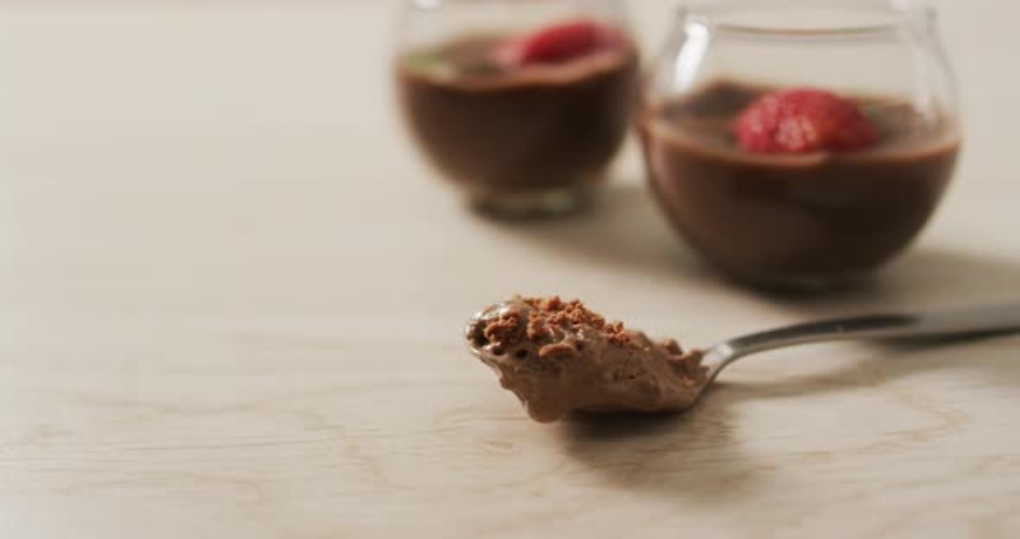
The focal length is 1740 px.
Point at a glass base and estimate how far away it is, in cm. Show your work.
Pixel: (533, 202)
Endpoints: (472, 208), (592, 197)
Apparent size = sqrt((592 - 472)^2 + (208 - 197)^2) = 121 px
Real size: about 3.2 cm
Depth = focal length * real size / apparent size = 1740 * 3.2 / 121 = 46.0 cm
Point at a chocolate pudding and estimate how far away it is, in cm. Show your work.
Pixel: (794, 189)
Endpoints: (652, 178), (939, 196)
Apparent size = sqrt((939 - 652)^2 + (196 - 178)^2) = 288 px
Real size: about 6.3 cm
Depth = focal length * real size / apparent size = 1740 * 6.3 / 288 = 38.1 cm
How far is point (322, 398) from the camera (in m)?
0.353
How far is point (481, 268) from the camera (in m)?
0.421
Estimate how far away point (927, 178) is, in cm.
38.0
